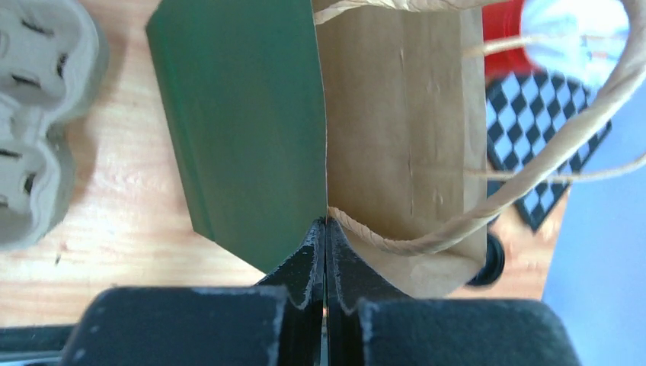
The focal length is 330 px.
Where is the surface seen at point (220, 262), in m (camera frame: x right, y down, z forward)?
(-0.139, 0.098, 0.421)

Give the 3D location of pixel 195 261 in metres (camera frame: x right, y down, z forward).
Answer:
(-0.166, 0.093, 0.407)

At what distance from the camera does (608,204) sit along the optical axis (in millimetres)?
703

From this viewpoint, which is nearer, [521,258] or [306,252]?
[306,252]

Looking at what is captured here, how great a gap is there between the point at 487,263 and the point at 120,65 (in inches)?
22.65

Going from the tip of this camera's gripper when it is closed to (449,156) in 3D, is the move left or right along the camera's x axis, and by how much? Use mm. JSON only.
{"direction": "right", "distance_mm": 79}

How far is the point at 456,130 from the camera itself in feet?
0.677

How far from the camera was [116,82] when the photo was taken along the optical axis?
1.119 ft

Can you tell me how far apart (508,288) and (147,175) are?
2.305ft

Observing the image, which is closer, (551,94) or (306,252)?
(306,252)

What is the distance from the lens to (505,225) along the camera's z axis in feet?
2.125

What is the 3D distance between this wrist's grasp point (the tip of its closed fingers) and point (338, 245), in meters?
0.043

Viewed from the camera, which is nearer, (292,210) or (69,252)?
(292,210)

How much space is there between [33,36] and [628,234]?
3.203ft

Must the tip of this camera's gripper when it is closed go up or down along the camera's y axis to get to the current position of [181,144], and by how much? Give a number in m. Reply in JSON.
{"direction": "up", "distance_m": 0.060}

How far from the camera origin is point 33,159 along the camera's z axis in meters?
0.290

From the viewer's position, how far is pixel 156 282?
39.2 cm

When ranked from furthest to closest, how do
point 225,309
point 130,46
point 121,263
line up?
point 121,263 → point 130,46 → point 225,309

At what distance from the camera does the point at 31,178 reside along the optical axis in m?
0.292

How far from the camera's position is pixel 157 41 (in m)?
0.321

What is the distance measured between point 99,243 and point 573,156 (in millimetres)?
830

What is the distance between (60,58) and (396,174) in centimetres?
30.7

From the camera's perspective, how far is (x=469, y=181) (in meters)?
0.212

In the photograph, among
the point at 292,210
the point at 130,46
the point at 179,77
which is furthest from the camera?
the point at 130,46

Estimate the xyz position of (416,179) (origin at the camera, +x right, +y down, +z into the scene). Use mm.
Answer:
(59, -4, 223)

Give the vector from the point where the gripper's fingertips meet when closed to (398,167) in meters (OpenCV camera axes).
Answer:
(0.049, -0.030, 0.078)

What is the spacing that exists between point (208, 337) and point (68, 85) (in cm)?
31.7
